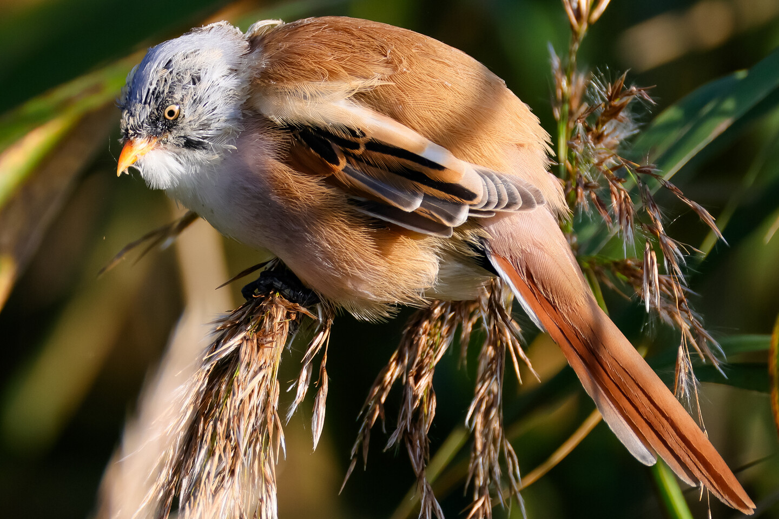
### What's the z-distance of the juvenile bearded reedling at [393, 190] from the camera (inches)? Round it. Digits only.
6

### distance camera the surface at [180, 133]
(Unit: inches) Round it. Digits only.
6

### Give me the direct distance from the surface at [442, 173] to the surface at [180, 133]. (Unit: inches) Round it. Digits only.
2

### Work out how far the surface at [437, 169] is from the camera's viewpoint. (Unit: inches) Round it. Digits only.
6

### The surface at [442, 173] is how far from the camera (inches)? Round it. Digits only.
6

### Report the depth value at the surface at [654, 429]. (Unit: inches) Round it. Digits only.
6

